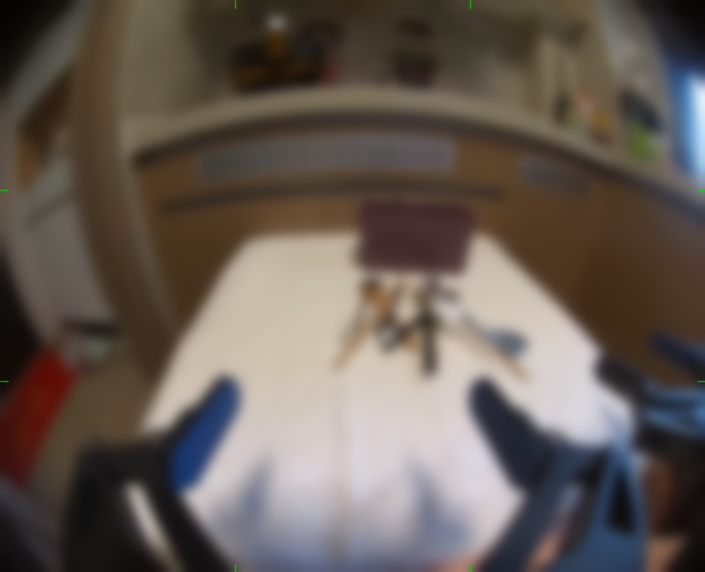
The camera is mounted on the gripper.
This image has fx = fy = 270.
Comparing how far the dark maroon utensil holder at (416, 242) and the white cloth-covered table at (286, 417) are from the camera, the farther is the dark maroon utensil holder.
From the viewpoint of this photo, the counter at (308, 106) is 43.7 centimetres away.
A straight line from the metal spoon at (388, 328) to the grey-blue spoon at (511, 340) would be 14.8 centimetres long.
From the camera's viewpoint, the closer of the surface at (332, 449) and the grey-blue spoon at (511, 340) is the surface at (332, 449).
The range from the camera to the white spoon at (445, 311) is 30.9 centimetres.
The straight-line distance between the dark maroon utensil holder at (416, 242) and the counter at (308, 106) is 35.3 centimetres.
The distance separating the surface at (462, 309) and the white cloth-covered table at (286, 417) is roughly 26.3 centimetres.
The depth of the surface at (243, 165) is 51.4 centimetres.
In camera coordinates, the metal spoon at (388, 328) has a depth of 31.3 centimetres.
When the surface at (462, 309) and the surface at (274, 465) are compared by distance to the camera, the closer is the surface at (274, 465).
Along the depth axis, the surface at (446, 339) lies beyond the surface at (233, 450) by 12.0 centimetres.
